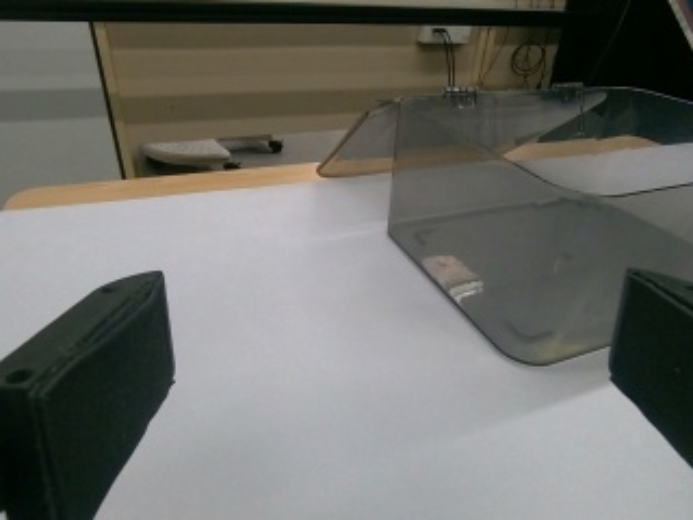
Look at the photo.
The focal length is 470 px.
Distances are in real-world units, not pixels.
The straight-line distance between point 468,98 and point 462,226 is 12.7 cm.
Between point 462,226 and point 540,66, the one closer to the camera is point 462,226.
Ranking point 358,40 and point 325,362 by depth, the farther comes out as point 358,40.
Point 341,471 has a depth from the camera of 18.8 cm.
The estimated depth of point 587,170 from the camera is 43.0 cm.
